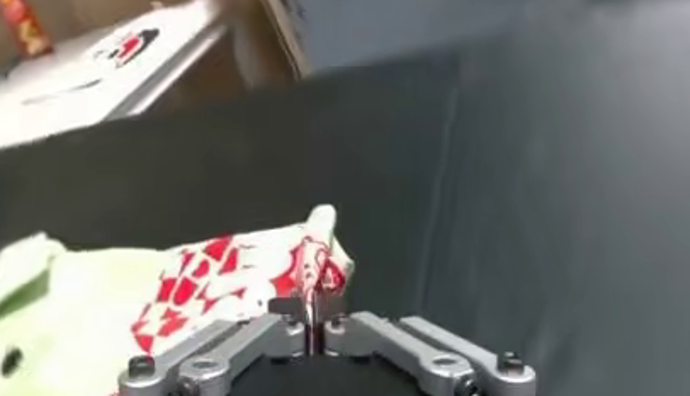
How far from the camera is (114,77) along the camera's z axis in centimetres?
81.1

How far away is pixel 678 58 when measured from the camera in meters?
0.339

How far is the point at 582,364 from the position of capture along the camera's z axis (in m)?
0.212

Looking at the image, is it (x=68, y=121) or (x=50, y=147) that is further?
(x=68, y=121)

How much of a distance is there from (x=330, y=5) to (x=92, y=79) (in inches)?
116.87

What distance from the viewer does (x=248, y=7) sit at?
111.2 centimetres

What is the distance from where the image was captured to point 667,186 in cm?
26.5

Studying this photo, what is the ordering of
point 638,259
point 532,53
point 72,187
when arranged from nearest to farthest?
point 638,259 < point 532,53 < point 72,187

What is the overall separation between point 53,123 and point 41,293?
50.9 centimetres

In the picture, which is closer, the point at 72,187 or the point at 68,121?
the point at 72,187

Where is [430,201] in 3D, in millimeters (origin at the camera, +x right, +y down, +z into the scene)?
(46, 1, 314)

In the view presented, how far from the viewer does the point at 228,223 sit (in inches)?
14.46

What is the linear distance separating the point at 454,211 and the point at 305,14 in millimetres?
3531

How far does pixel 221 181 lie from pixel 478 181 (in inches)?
7.63

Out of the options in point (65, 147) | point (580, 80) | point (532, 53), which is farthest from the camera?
point (65, 147)

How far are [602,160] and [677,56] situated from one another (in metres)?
0.102

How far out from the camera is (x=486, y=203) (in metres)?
0.298

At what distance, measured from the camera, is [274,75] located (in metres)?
1.173

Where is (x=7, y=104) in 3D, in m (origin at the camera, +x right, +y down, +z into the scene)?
(-0.609, -0.168, 0.937)

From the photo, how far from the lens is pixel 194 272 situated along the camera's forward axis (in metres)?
0.266

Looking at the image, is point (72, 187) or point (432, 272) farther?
point (72, 187)

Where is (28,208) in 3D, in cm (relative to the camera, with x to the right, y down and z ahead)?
(-30.3, 1.0, 50.3)

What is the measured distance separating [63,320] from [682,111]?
33.6 centimetres
